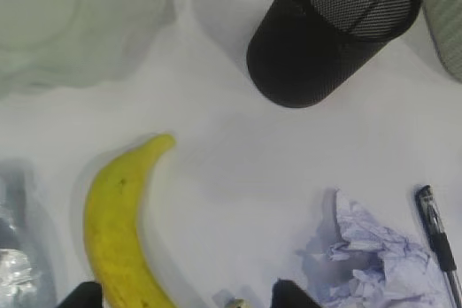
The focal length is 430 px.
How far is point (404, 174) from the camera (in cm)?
35.3
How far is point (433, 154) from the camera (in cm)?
36.2
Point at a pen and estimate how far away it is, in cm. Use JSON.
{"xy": [425, 201], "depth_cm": 34.3}
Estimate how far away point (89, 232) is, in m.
0.275
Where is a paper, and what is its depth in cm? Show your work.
Position in the image: (397, 287)
Edges: (330, 250), (444, 283)
Apparent span = sqrt((444 - 330)^2 + (283 - 250)^2) = 119 px
Physical span ≈ 8.0 cm
Depth = focal length * physical span / apparent span = 430 * 8.0 / 119 = 28.9 cm
